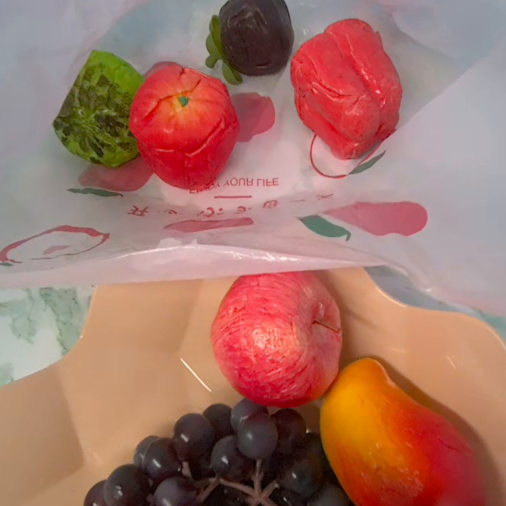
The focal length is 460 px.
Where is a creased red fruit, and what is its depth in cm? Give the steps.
Position in the image: (184, 124)
Edges: (132, 104), (231, 149)
Apparent size = √((231 − 132)² + (149 − 104)²) = 109 px
True size ≈ 6.6 cm
Distance from the camera = focal length × true size / apparent size = 460 × 6.6 / 109 = 27.9 cm
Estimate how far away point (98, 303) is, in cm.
22.8
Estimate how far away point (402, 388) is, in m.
0.215
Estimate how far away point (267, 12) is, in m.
0.341
